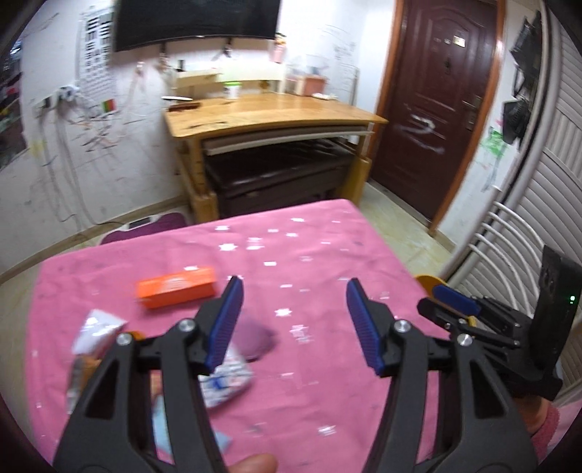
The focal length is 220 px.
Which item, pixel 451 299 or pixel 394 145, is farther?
pixel 394 145

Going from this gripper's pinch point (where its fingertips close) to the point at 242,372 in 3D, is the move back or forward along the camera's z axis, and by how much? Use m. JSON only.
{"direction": "forward", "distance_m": 0.036}

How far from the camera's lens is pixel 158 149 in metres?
1.150

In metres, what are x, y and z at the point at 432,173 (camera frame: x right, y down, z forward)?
(1.088, -0.442, 1.487)

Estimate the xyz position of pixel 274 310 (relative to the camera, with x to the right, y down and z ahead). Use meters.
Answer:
(-0.021, 0.088, 0.232)

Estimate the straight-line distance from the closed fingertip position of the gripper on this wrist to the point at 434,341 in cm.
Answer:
8.5

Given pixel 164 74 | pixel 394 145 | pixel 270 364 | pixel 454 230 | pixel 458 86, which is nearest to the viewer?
pixel 270 364

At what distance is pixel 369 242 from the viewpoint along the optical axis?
0.327 meters

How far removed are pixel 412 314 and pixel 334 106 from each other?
51.37 inches

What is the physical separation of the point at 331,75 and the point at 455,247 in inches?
66.50

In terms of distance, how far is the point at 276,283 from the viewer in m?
0.258

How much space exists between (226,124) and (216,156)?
39.0 centimetres

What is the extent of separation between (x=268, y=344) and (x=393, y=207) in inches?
72.63

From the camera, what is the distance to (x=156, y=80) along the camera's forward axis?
0.870 metres

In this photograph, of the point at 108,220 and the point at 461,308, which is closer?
the point at 461,308

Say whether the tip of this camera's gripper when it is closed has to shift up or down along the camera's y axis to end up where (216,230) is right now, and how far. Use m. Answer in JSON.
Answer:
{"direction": "up", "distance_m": 0.033}

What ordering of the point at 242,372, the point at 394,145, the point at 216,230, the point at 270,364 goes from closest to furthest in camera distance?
the point at 242,372 < the point at 270,364 < the point at 216,230 < the point at 394,145

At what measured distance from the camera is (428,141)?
55.86 inches

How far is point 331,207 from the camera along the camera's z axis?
0.377m

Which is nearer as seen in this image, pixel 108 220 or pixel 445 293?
pixel 445 293

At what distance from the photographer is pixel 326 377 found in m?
0.180

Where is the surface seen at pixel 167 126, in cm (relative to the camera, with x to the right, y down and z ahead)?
(-76.8, -62.5, 109.9)

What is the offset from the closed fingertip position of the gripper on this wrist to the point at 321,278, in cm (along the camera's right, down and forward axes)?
(3.4, 2.5, 14.0)

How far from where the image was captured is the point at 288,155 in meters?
1.147

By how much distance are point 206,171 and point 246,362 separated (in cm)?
98.5

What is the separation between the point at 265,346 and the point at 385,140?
197.0cm

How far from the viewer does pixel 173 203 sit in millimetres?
1443
